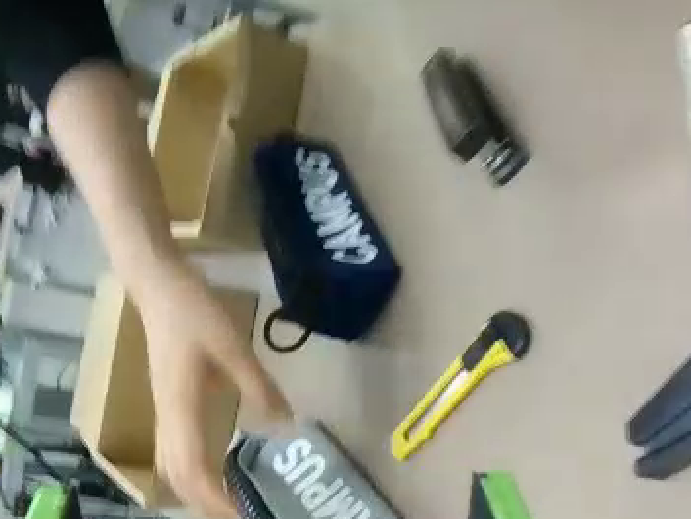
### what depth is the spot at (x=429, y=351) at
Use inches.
The spot at (x=429, y=351) sits about 20.9 in away.

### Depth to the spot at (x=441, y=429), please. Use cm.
50.2 cm, roughly.

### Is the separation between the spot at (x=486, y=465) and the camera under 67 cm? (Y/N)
Y

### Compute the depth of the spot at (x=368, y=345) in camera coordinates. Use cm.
Approximately 58.9 cm.

